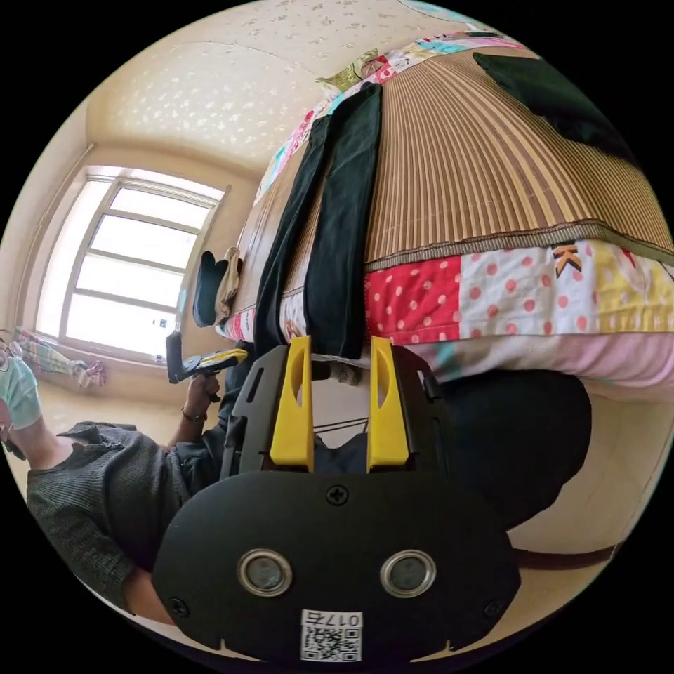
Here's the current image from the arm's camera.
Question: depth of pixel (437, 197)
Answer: 7.7 in

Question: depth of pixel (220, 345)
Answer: 80.2 in

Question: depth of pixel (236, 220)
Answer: 75.6 in

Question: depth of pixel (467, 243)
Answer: 6.7 in

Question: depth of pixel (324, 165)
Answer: 18.7 in

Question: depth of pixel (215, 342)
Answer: 78.5 in

